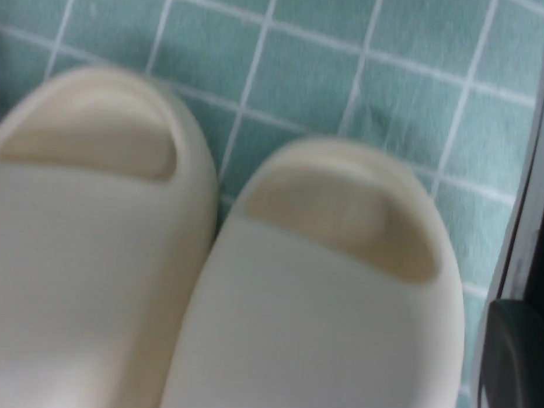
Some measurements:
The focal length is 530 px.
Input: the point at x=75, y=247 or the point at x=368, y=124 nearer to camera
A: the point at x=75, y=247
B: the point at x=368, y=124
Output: A
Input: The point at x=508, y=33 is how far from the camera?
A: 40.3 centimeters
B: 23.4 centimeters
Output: B
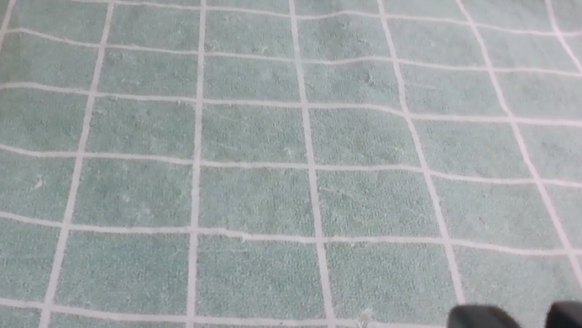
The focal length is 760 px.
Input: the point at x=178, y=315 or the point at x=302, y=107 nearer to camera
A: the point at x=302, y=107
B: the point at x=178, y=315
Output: B
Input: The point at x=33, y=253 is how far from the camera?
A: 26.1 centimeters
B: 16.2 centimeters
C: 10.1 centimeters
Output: A
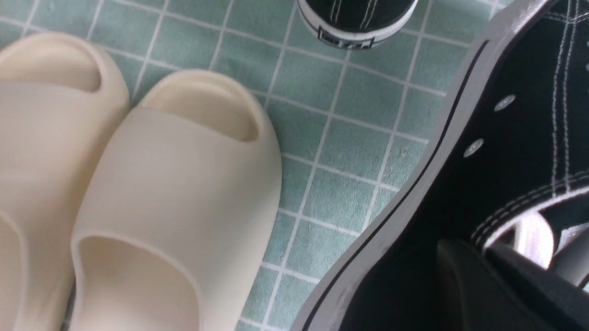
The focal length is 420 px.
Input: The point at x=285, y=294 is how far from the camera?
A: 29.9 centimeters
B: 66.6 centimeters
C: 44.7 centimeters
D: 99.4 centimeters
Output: A
